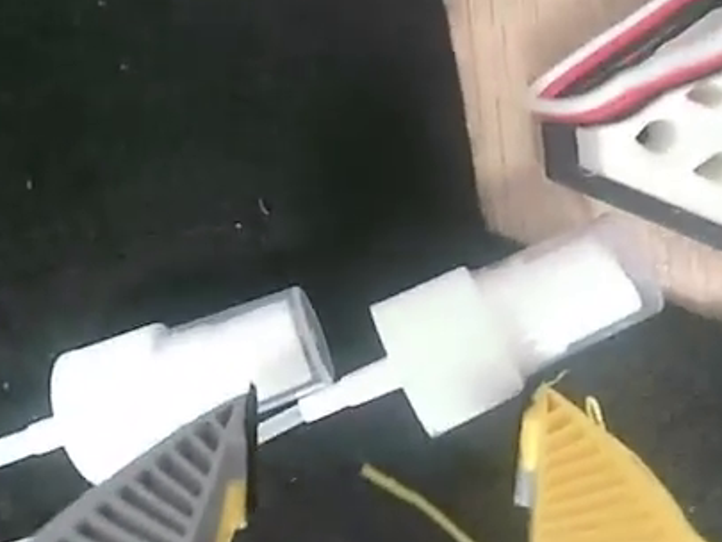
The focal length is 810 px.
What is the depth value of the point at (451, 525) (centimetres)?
15.9 centimetres from the camera.
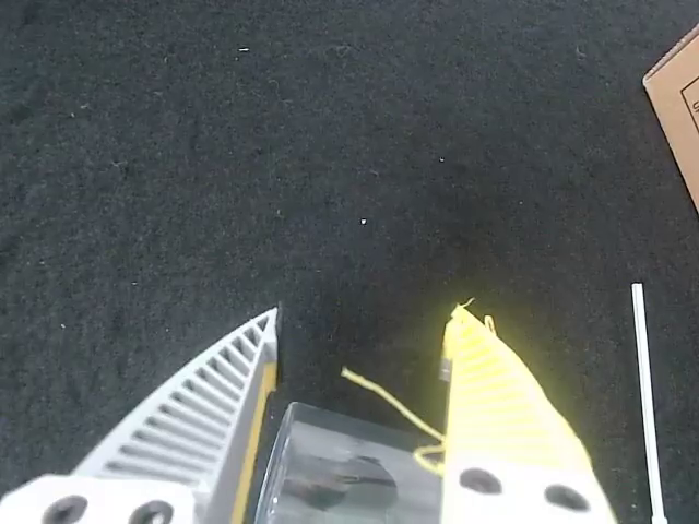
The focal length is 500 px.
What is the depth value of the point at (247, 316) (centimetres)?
18.6 centimetres from the camera.
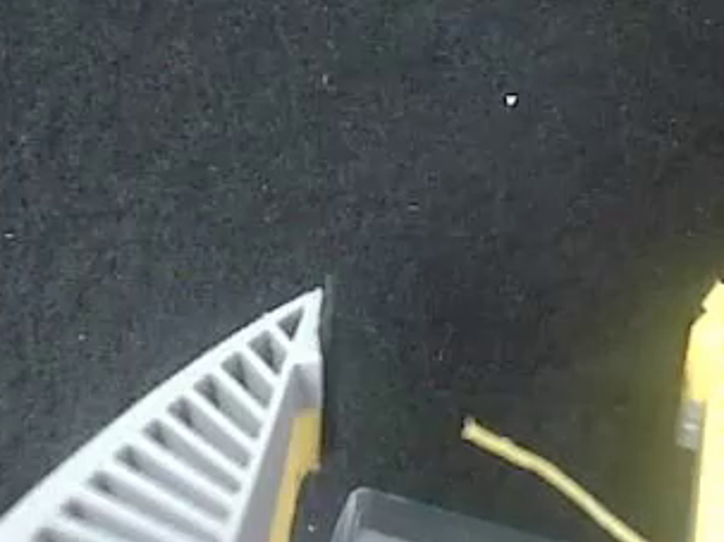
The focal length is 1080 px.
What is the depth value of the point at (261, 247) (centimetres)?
19.3 centimetres from the camera.
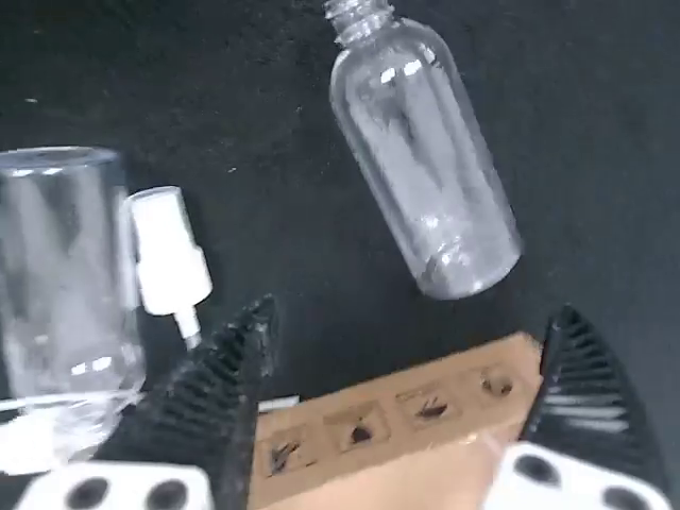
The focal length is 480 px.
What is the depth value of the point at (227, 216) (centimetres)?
19.8 centimetres from the camera.
